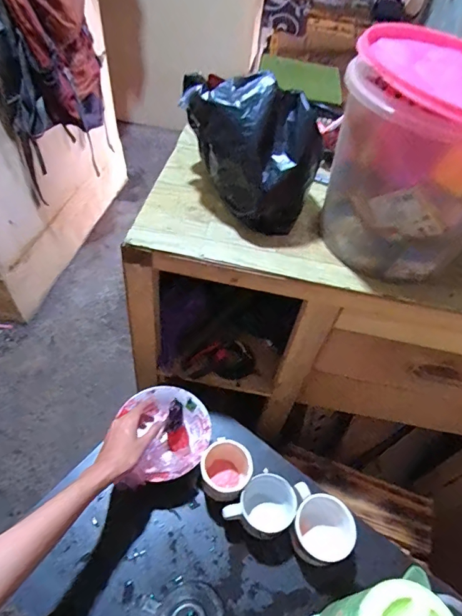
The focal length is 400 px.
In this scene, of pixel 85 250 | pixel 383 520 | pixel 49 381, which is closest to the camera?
pixel 383 520

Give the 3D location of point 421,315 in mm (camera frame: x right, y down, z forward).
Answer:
(283, 12, 597)

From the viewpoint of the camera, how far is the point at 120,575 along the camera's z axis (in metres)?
0.572

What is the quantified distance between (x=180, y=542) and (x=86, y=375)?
1.074m

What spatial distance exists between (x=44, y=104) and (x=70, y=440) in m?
1.149

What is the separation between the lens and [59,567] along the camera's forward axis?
1.868ft

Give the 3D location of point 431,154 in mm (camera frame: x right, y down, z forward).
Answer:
(232, -178, 467)

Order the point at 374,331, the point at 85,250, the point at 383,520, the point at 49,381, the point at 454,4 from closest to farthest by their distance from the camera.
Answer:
the point at 374,331 < the point at 383,520 < the point at 454,4 < the point at 49,381 < the point at 85,250

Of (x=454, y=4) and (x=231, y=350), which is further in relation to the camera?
(x=454, y=4)

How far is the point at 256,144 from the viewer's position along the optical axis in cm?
57.0

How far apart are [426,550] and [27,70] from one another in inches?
66.52

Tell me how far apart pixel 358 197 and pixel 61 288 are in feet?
5.105

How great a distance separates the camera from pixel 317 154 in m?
0.595

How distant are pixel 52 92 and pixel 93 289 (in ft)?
2.575

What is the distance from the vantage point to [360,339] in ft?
2.185

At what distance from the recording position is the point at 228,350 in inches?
32.21

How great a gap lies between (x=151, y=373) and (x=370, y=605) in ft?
1.722

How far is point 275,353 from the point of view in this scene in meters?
0.874

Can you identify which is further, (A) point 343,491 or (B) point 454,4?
(B) point 454,4

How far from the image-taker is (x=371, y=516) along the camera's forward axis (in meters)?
0.757

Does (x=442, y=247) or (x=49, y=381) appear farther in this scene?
(x=49, y=381)

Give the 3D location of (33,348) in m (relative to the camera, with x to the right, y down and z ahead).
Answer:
(-0.788, 0.163, 1.608)

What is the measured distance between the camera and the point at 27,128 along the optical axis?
1399mm
